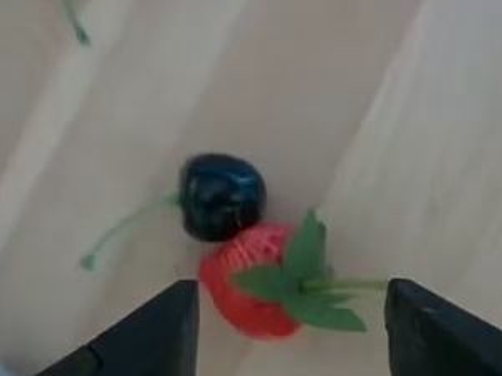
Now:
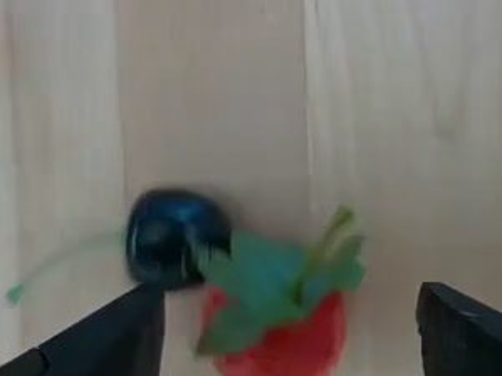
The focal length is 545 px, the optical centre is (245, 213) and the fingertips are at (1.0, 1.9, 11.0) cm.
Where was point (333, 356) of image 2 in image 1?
[289, 333]
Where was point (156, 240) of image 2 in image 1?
[210, 196]
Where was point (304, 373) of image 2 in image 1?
[259, 330]
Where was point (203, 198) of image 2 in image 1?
[258, 175]
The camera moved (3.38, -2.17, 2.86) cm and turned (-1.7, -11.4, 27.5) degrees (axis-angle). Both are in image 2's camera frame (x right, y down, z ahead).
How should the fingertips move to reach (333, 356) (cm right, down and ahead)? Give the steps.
Same point in image 1: (289, 333)
Lens distortion: small
With the camera's turn undone = (289, 333) rotated by (1.7, 11.4, -27.5) degrees = (446, 260)
Disparity in x = 446 - 333 = 113 px
Pixels from centre = 446 - 245 = 201 px
Depth = (focal length * move right - pixels from centre * move ahead) / disparity = (545 * 3.38 - 201 * 2.86) / 113 = (1842.1 - 574.86) / 113 = 1267.24 / 113 = 11.2 cm
Right of the camera = (x - centre x) * depth / focal length = (333 - 245) * 11.2 / 545 = 1.8 cm
Down from the camera = (y - centre y) * depth / focal length = (356 - 213) * 11.2 / 545 = 2.9 cm
Offset = (right, down, depth) - fingertips = (1.8, 2.9, 11.2) - (1.0, 1.9, 11.0) = (0.8, 1.0, 0.2) cm
Would closing now pinch that exact spot? maybe
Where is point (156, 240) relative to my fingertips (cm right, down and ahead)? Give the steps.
Same point in image 1: (210, 196)
Lens distortion: small
With the camera's turn undone = (210, 196) rotated by (1.7, 11.4, -27.5) degrees = (307, 173)
Disparity in x = 307 - 156 = 151 px
Pixels from centre = 307 - 245 = 62 px
Depth = (focal length * move right - pixels from centre * move ahead) / disparity = (545 * 3.38 - 62 * 2.86) / 151 = (1842.1 - 177.32) / 151 = 1664.78 / 151 = 11.0 cm
Right of the camera = (x - centre x) * depth / focal length = (156 - 245) * 11.0 / 545 = -1.8 cm
Down from the camera = (y - centre y) * depth / focal length = (240 - 213) * 11.0 / 545 = 0.5 cm
Offset = (right, down, depth) - fingertips = (-1.8, 0.5, 11.0) - (1.0, 1.9, 11.0) = (-2.8, -1.4, 0.0) cm
Would closing now pinch that exact spot? maybe
